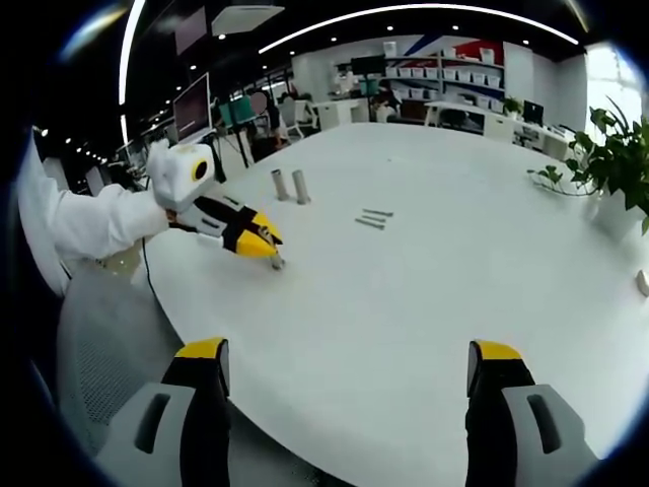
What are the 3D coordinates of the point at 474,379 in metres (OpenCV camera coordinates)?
(0.061, 0.059, 0.068)

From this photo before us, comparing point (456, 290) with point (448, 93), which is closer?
point (456, 290)

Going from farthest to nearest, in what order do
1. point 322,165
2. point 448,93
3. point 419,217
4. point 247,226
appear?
point 448,93, point 322,165, point 419,217, point 247,226

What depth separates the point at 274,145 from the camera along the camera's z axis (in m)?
2.256

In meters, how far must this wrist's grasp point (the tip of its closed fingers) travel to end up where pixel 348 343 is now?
0.074

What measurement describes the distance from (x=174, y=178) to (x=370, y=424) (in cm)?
29.8

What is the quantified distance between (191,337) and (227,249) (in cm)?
12.9

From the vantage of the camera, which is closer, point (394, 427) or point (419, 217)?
point (394, 427)

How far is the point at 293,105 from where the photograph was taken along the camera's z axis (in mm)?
2580

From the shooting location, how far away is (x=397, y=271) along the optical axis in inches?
9.89

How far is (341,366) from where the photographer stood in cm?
17.5

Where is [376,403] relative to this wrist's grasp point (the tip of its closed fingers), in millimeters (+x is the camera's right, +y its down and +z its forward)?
(28, 69, 18)

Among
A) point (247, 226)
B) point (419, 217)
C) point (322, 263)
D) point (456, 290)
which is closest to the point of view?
point (456, 290)

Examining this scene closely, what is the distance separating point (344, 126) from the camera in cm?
102.4

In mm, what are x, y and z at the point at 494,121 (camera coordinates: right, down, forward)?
(1928, -1564, 1782)

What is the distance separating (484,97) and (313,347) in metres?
5.578

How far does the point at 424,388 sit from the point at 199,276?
0.341 m

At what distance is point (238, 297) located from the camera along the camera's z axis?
25.2 cm

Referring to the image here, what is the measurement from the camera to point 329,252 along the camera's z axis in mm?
294

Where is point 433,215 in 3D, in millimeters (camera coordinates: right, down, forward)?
(155, -52, 324)

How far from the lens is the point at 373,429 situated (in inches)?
4.95

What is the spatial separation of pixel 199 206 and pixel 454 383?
0.329m

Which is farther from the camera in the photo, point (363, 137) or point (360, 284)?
point (363, 137)

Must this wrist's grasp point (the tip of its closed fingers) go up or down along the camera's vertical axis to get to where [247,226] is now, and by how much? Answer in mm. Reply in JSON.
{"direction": "up", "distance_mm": 86}

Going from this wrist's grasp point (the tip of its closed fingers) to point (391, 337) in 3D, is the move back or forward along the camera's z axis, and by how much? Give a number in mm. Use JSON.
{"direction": "forward", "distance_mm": 65}

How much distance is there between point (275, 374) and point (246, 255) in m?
0.135

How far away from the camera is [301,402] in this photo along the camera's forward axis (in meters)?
0.151
